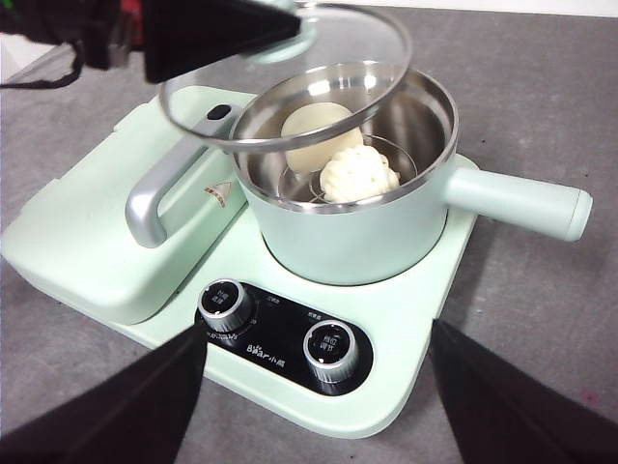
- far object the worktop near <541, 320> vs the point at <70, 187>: point at <70, 187>
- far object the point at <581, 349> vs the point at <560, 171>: point at <560, 171>
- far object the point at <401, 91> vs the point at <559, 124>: point at <559, 124>
